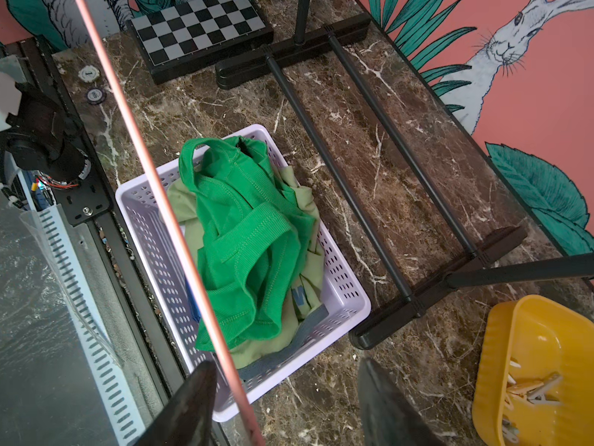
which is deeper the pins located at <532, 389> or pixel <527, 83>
pixel <527, 83>
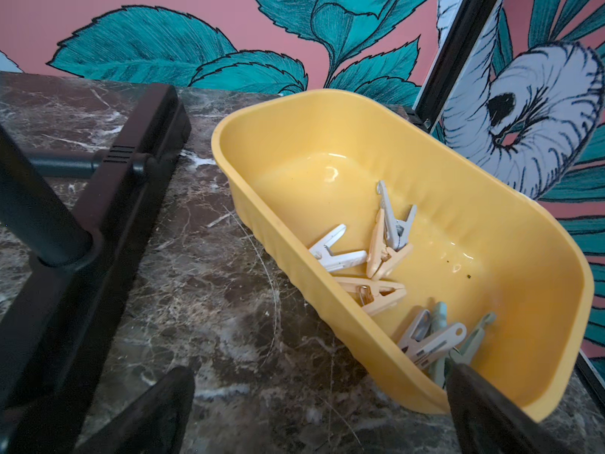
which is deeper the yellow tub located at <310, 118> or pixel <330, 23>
pixel <330, 23>
